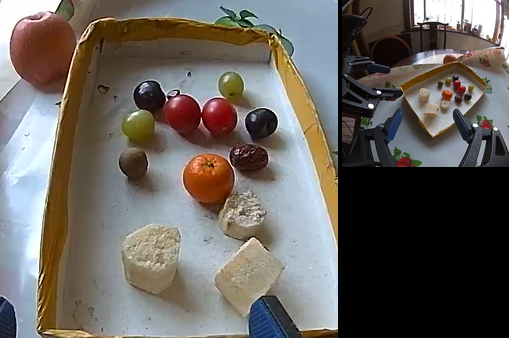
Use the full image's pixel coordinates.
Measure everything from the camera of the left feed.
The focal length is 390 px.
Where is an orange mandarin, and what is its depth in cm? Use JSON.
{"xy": [206, 178], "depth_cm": 25.5}
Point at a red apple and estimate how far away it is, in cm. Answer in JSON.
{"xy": [42, 48], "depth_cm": 33.3}
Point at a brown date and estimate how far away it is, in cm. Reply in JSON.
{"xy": [249, 157], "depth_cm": 27.8}
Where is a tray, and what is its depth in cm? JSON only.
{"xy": [193, 258], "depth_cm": 25.0}
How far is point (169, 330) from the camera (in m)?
0.222
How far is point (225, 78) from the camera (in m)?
0.326
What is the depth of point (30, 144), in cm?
32.5
